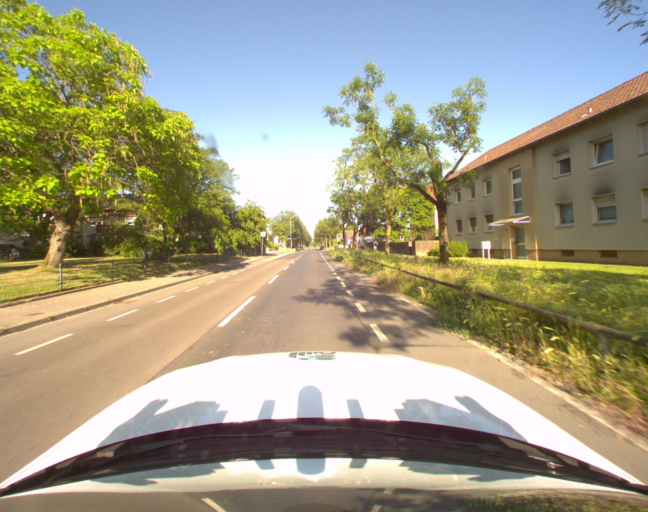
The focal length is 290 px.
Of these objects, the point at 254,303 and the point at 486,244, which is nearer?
the point at 254,303

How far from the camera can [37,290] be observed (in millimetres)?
8729

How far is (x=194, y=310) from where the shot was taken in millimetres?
6529

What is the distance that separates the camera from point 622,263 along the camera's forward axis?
14.0 m

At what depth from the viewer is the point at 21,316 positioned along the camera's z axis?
19.5 ft

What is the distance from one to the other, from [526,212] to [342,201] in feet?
51.4

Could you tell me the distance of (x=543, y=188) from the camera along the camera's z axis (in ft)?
58.2

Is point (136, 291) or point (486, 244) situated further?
point (486, 244)

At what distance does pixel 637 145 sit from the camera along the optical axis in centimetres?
1307

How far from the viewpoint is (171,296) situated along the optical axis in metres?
8.73

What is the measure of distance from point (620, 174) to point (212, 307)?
1817 cm

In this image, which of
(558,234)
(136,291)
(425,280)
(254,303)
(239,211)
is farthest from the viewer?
(239,211)

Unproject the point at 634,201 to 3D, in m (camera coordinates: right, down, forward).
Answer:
(13.48, -2.37, 13.34)

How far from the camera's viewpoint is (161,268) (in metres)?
16.5

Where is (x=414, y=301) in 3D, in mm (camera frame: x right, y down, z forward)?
(2275, 1134, 7618)

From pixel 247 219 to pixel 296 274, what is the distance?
24655mm

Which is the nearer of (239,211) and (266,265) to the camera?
(266,265)

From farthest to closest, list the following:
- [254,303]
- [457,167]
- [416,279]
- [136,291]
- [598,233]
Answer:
[598,233] > [457,167] > [136,291] > [416,279] > [254,303]

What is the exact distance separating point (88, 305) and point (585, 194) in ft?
70.9

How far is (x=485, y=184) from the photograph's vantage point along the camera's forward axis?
23.1m

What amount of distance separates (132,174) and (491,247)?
21324mm

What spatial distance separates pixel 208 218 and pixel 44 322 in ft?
47.4

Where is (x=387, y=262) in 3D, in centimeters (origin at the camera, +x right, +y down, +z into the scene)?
(290, 27, 1371)
